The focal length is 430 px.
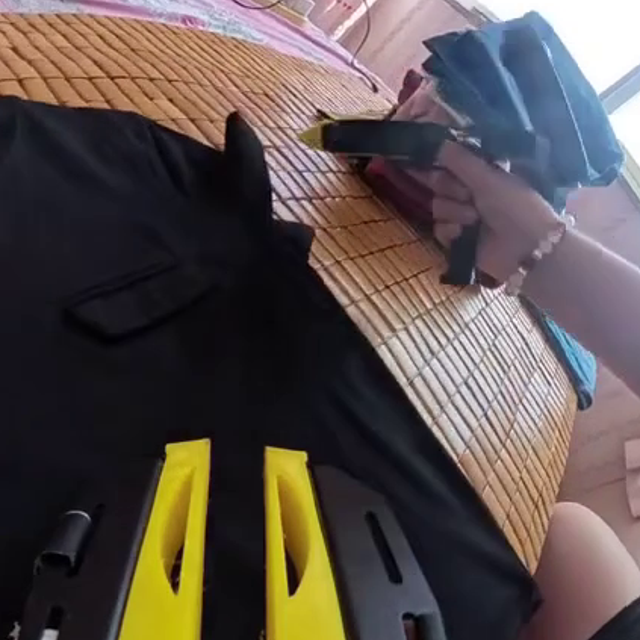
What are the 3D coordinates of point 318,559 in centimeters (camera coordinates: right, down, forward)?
(0.1, 4.7, 7.7)

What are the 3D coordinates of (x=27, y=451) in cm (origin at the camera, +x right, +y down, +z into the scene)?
(-12.0, 4.9, 14.3)

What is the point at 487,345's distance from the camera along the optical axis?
516 mm

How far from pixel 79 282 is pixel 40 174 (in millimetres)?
98

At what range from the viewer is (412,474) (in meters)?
0.289

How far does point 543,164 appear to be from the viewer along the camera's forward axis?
0.480 metres

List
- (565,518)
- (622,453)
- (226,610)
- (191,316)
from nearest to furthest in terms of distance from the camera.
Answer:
(226,610) < (191,316) < (565,518) < (622,453)

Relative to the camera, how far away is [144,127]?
33.0 centimetres

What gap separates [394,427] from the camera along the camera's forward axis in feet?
0.989

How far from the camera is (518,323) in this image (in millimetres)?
645

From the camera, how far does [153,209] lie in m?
0.281

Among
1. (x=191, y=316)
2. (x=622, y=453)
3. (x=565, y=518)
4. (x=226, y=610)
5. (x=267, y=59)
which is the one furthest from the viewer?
(x=622, y=453)

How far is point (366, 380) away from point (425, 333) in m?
0.136

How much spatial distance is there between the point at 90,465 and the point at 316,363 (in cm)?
16.4

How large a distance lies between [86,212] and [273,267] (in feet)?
0.437

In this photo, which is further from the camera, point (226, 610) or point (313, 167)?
point (313, 167)

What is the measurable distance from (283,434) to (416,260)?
0.329 metres

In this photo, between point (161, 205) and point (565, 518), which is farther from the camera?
point (565, 518)

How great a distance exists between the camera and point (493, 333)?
21.67 inches

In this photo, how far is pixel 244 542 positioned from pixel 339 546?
4.82 inches

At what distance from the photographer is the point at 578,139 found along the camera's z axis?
522 millimetres

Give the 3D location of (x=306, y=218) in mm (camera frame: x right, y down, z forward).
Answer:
(-11, -95, 404)

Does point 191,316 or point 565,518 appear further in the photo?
point 565,518
